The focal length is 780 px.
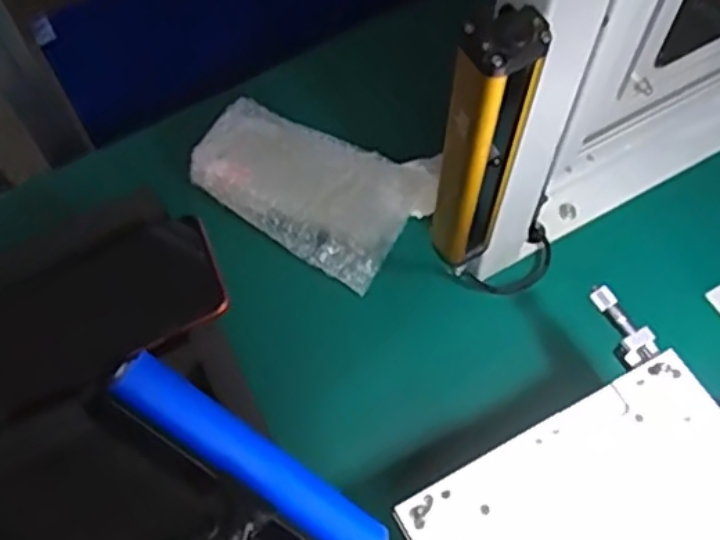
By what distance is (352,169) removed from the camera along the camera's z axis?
637 mm

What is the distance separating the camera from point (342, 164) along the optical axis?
0.639m

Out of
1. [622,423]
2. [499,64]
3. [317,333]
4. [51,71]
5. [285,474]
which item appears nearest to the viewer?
[499,64]

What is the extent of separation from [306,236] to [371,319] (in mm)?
83

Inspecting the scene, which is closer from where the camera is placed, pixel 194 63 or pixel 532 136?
pixel 532 136

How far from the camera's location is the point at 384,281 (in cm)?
61.8

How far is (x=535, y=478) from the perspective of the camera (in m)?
0.453

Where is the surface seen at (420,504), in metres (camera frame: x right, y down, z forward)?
(0.034, 0.135, 0.446)

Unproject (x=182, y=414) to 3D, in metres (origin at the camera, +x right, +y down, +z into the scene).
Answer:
(-0.083, 0.067, 0.358)

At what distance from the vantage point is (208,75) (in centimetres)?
81.6

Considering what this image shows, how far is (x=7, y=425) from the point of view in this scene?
18.16 inches

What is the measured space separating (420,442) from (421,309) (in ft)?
0.335

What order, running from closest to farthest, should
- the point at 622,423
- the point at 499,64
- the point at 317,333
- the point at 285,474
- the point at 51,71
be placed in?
the point at 499,64 < the point at 285,474 < the point at 622,423 < the point at 317,333 < the point at 51,71

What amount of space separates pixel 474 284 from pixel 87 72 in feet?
1.414

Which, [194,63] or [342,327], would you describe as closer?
[342,327]

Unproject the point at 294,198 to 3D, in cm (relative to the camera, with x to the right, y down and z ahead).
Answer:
(-5.3, -5.7, 62.0)

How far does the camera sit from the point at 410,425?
581 mm

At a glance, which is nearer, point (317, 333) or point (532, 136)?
point (532, 136)

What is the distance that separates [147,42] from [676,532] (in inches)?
24.67

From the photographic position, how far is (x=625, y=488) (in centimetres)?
44.8

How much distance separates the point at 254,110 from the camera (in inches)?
25.40

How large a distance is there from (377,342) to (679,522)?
248mm

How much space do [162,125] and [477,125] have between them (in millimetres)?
393
